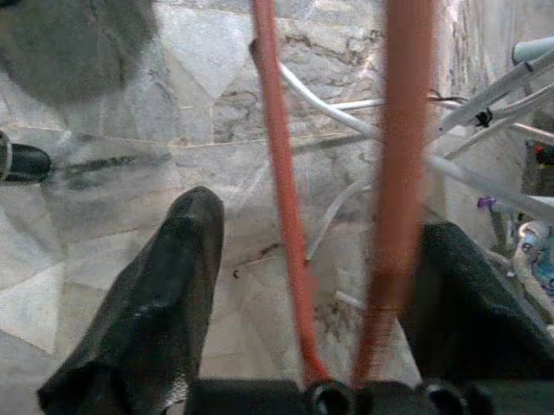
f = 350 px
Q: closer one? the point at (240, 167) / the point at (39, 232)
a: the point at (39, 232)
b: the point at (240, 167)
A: a: the point at (39, 232)
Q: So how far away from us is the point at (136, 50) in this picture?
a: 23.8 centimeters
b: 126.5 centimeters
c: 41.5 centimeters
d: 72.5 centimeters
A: d: 72.5 centimeters
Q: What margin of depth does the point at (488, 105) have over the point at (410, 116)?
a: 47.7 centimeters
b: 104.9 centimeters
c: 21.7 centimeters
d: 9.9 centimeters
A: a: 47.7 centimeters
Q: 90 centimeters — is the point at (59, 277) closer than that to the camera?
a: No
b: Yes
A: b: Yes
